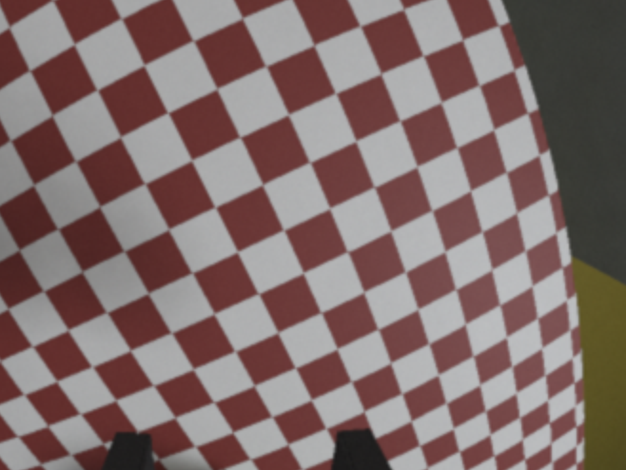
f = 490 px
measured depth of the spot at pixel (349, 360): 0.161 m
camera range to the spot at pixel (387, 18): 0.132 m
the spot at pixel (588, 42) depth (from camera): 0.492 m
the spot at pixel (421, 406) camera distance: 0.174 m
